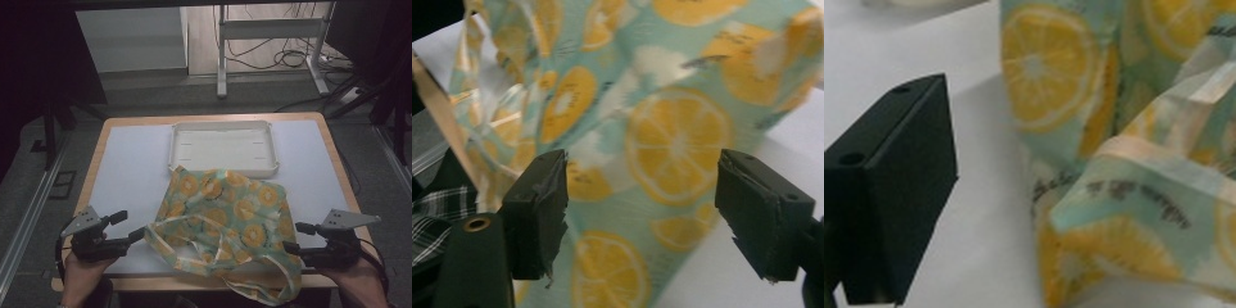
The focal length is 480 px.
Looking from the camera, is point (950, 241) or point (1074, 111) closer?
point (1074, 111)

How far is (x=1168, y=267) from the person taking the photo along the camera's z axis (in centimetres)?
15.2

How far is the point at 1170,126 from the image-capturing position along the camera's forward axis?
15.1cm

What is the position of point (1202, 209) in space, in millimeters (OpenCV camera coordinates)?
(55, 18, 149)

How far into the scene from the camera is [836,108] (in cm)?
24.5

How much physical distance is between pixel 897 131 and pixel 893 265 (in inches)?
0.87

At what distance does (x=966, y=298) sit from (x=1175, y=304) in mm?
87

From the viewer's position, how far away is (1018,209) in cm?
21.9

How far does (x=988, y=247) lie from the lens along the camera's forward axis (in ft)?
0.676

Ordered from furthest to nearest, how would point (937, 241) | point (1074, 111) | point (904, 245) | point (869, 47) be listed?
point (869, 47), point (937, 241), point (1074, 111), point (904, 245)

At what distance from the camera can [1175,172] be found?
0.488 feet

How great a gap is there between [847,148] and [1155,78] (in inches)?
5.47

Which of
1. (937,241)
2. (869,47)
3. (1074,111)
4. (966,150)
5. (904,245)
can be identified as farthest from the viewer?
(869,47)

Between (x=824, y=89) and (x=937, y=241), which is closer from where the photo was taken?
(x=937, y=241)

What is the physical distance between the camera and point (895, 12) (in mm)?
300

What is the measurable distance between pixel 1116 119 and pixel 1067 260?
2.32 inches

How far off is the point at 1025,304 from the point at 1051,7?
0.383 ft

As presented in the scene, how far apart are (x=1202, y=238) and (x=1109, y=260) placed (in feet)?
0.101

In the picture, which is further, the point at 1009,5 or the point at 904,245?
the point at 1009,5

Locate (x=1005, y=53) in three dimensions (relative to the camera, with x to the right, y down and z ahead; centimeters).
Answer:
(-1.0, -4.1, 19.6)

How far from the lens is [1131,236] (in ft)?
0.495

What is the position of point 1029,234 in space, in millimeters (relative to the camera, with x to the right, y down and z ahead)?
(1, 35, 212)

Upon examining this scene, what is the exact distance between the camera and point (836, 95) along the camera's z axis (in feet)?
0.822
